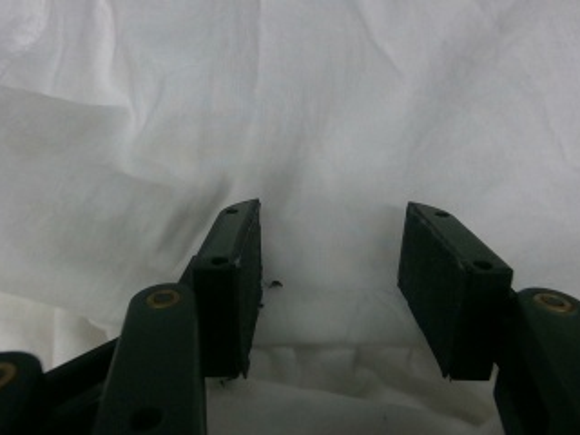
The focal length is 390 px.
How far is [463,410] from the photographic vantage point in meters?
0.11

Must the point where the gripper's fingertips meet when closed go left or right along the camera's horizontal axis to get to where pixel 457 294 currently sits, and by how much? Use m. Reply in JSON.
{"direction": "right", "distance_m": 0.024}

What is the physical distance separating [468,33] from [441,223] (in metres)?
0.12

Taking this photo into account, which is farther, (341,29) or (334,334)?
(341,29)

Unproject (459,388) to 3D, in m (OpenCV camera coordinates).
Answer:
(0.049, 0.049, 0.112)

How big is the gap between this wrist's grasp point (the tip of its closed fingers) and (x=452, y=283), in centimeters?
4.0

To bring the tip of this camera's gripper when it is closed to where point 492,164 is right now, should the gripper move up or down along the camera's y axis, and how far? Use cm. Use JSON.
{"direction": "up", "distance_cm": 3.0}

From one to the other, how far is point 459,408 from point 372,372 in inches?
1.04

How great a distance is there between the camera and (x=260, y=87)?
0.544 ft

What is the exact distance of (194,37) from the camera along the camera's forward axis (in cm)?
17.1

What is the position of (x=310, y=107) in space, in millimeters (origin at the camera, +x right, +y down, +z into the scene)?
(9, -46, 164)

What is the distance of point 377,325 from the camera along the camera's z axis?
0.414ft

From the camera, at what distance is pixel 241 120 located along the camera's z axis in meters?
0.16

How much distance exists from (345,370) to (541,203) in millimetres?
102

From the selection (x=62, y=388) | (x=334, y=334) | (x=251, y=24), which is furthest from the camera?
(x=251, y=24)

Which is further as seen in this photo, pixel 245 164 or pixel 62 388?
pixel 245 164

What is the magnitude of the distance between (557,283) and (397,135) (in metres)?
0.08

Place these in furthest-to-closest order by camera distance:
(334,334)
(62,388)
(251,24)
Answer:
(251,24)
(334,334)
(62,388)

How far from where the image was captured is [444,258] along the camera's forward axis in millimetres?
84

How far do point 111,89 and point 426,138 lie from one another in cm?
13.5

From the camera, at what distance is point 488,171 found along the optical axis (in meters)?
0.16

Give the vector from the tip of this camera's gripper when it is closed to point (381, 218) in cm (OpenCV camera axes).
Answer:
(2.6, -0.8, 3.9)

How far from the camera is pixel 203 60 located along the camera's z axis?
170 mm

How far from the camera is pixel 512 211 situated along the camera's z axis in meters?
0.15

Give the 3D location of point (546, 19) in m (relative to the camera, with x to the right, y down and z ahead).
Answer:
(0.118, -0.091, 0.179)

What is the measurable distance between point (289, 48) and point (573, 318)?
0.14 m
